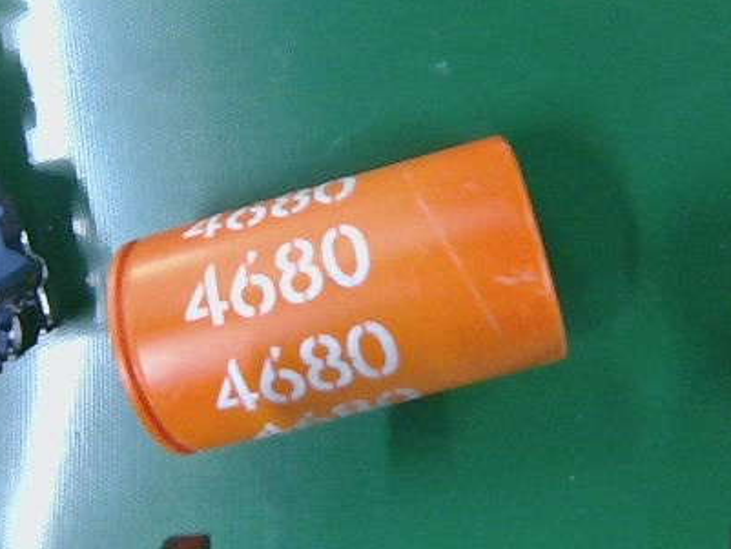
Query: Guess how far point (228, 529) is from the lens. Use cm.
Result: 19.9 centimeters
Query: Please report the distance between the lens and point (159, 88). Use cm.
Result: 18.9 centimeters
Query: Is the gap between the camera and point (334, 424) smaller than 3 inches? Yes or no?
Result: no
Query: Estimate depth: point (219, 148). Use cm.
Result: 19.0 centimeters
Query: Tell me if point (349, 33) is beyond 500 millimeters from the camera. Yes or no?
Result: no
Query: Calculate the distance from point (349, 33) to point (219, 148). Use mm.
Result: 38 millimeters
